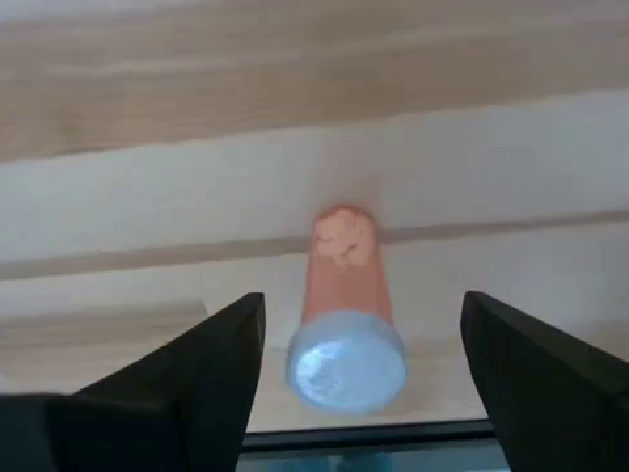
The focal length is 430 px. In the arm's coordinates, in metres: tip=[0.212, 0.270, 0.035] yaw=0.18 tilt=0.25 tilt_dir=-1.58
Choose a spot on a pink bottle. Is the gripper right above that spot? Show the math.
Pink bottle: at (345, 362)
Going straight down, the gripper lands at: (365, 308)
Gap right in the image ≈ -0.006 m
Gap up in the image ≈ 0.003 m
Image right, in the arm's axes = (cos(yaw), sin(yaw)) = (cos(0.18), sin(0.18)) = (0.984, 0.179)
Image up, in the arm's axes = (-sin(yaw), cos(yaw)) = (-0.179, 0.984)
Move = gap right * image right + gap up * image up = -0.006 * (0.984, 0.179) + 0.003 * (-0.179, 0.984) = (-0.006, 0.002) m
New position = tip + move = (0.212, 0.270) + (-0.006, 0.002) = (0.206, 0.272) m
Distance to move = sqrt((-0.006)^2 + 0.002^2) = 0.006 m
Lined up (within 0.02 m)? 0.006 < 0.02, so yes
